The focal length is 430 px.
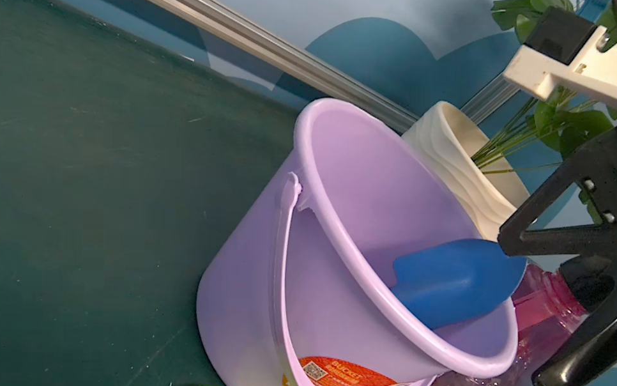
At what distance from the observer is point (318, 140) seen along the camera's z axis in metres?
0.32

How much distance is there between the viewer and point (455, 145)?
54.1 cm

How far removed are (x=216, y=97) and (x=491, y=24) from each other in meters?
0.46

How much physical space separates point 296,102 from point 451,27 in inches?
10.31

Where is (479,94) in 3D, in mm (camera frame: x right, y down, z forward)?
(302, -162, 822)

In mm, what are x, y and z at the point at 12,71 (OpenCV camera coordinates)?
(-254, -97, 344)

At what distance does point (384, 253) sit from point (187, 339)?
0.19 m

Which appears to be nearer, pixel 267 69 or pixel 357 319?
pixel 357 319

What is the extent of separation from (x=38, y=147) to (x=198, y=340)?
7.61 inches

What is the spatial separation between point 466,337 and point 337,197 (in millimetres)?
145

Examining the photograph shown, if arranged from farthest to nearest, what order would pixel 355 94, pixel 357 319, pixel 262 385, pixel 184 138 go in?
pixel 355 94 > pixel 184 138 > pixel 262 385 > pixel 357 319

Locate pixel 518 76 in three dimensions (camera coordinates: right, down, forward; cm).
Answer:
(12.4, -6.4, 27.7)

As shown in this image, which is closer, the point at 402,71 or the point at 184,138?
the point at 184,138

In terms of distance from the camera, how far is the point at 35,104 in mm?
342

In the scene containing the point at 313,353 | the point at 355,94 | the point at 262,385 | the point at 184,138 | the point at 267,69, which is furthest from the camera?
the point at 355,94

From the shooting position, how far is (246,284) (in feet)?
0.92

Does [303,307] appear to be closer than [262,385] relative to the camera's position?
Yes

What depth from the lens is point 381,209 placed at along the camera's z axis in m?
0.39

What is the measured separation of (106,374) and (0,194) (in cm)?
14.0

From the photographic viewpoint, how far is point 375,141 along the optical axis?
0.37 metres

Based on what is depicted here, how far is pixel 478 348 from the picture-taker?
0.30 metres

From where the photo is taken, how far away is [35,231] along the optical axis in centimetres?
28.3

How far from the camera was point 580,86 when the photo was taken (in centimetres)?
26.6
